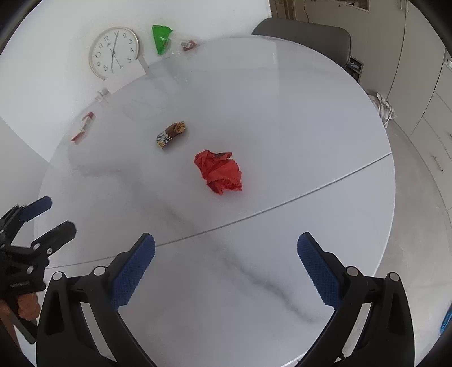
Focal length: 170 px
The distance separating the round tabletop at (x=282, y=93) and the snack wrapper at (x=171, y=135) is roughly 241 mm.
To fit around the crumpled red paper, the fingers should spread 45 mm.
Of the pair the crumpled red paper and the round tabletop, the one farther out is the round tabletop.
